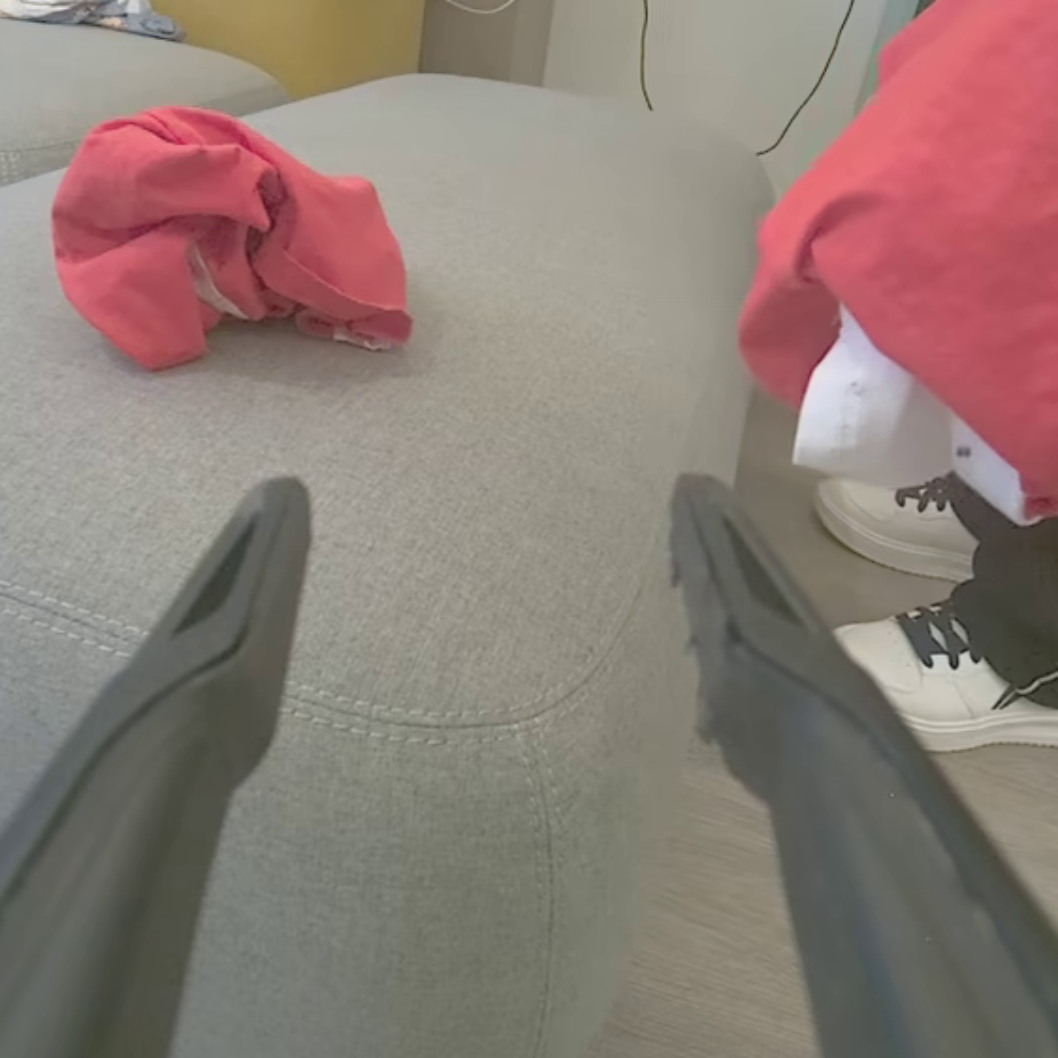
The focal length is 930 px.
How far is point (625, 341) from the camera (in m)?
0.530
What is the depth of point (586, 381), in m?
0.476
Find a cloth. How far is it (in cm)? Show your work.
Pixel: (208, 236)
Opposite edges: (56, 248), (384, 218)
Span in the image = sqrt((384 - 56)**2 + (248 - 218)**2) = 329 px
True span ~ 14.2 cm
Distance = focal length * true span / span in the image = 930 * 14.2 / 329 = 40.1 cm
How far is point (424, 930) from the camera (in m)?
0.314
